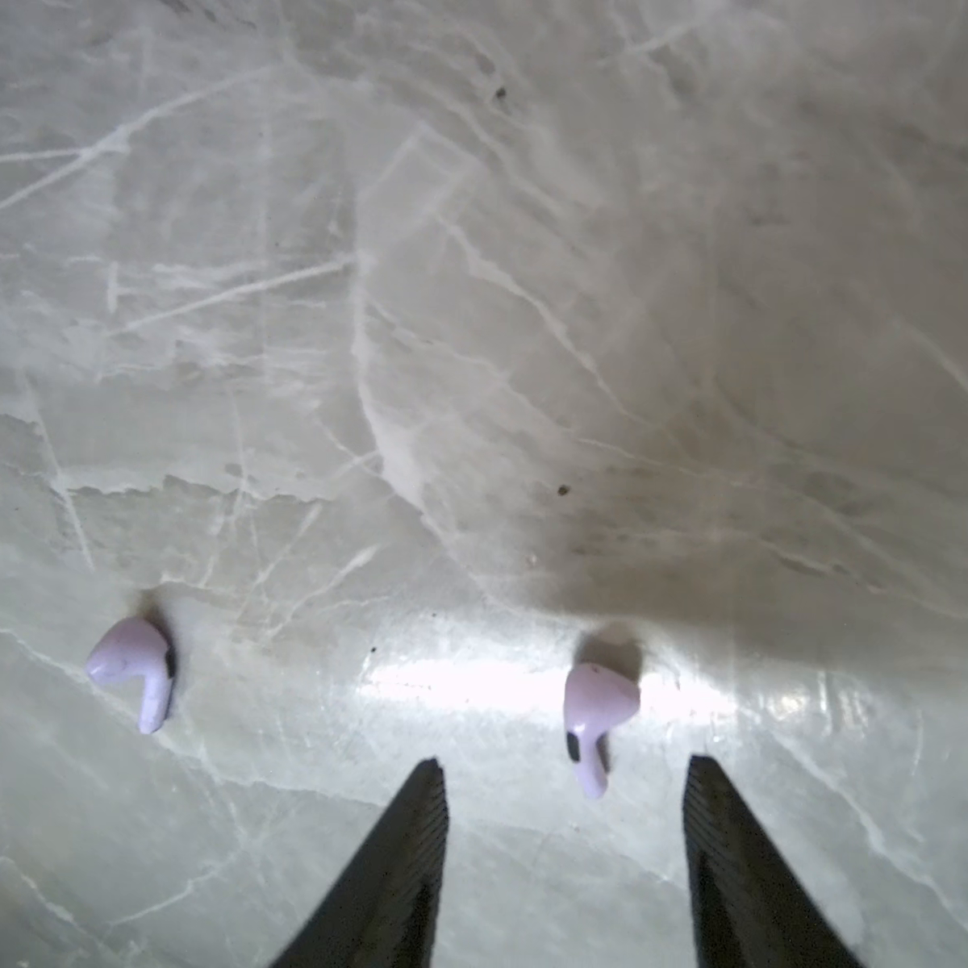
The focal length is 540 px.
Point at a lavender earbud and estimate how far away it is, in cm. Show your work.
Location: (131, 653)
Endpoints: (105, 633), (168, 701)
Size in the image = sqrt((168 - 105)**2 + (701 - 633)**2) = 93 px
Actual size ~ 2.4 cm
Distance = focal length * actual size / size in the image = 540 * 2.4 / 93 = 13.9 cm
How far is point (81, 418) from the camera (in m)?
0.14
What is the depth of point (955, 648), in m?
0.11
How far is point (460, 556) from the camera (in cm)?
12.7
